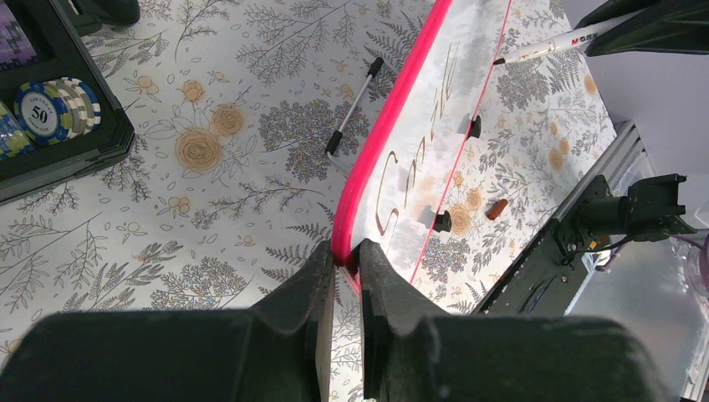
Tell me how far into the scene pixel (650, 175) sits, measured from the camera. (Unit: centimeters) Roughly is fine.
Maybe 79 cm.
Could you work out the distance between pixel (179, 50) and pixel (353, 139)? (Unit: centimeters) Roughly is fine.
I'd say 19 cm.
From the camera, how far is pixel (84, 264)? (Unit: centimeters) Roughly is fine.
27 cm or so.
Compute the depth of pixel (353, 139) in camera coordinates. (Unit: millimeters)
Its depth is about 410 mm.
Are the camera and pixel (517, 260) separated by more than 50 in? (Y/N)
N.
